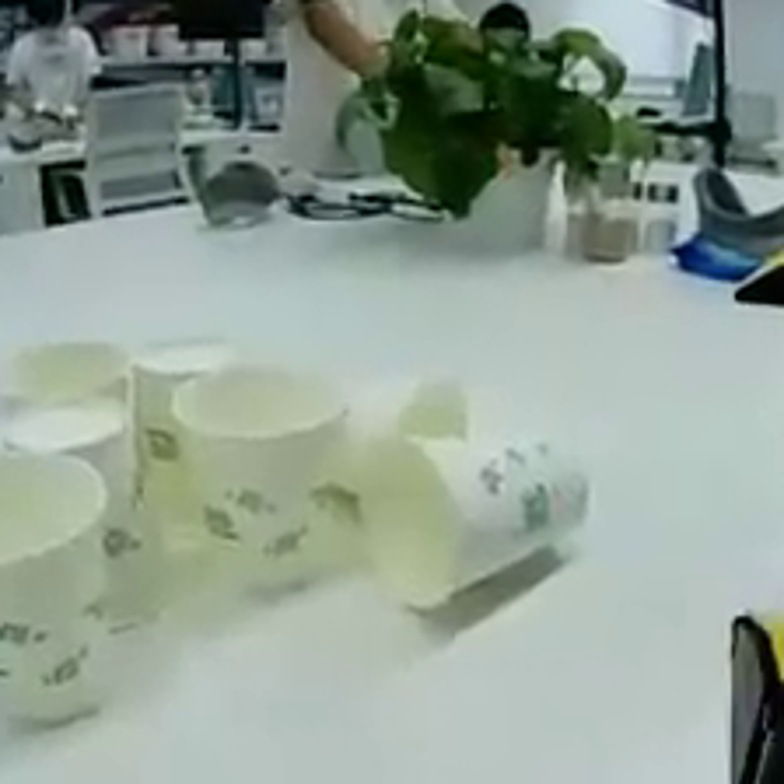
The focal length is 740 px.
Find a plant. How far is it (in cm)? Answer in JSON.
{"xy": [463, 103], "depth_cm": 80.6}
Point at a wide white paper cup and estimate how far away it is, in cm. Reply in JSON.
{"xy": [1, 537], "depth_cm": 23.8}
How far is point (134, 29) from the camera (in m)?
5.518
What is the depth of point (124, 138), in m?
3.100
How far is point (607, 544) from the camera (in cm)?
32.4
